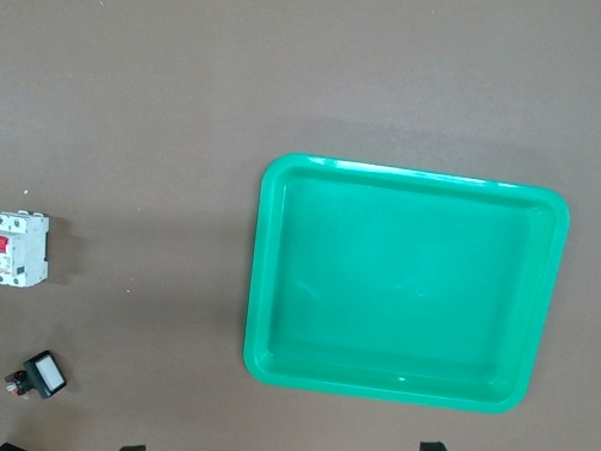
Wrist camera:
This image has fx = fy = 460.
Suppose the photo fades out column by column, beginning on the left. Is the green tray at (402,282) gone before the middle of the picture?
no

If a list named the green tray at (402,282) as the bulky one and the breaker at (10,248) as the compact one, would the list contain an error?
no

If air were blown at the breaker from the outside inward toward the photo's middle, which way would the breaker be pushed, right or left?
right

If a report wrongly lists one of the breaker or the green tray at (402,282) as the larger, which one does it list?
the breaker

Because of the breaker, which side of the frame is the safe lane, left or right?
right

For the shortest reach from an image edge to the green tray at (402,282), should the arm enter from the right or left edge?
right

